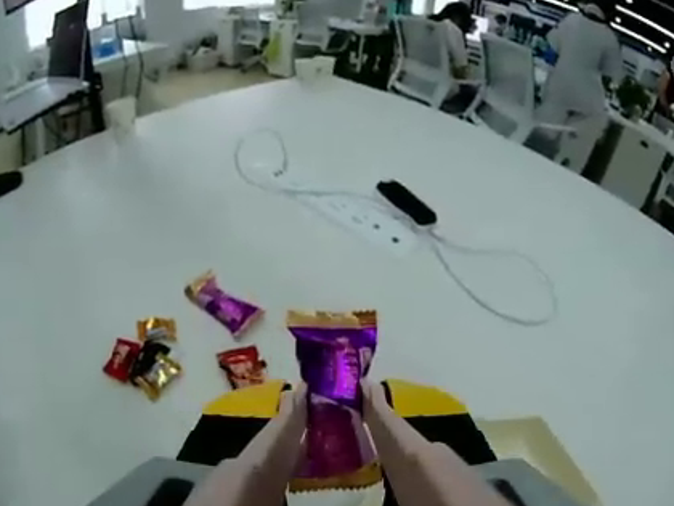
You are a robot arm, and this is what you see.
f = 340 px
**What's the range from the camera to the point at (512, 306)?**
about 37 centimeters

**Quick one: depth of the point at (201, 331)?**
about 32 centimeters

**Guess how far the point at (196, 360) is from the lens.**
about 29 centimeters

**Estimate how far the point at (227, 8) lies from the point at (203, 85) in the physical scene.**
about 172 centimeters

**Depth to the point at (541, 150), please.**
about 140 centimeters

**What depth does the camera see the point at (201, 52) at?**
about 384 centimeters

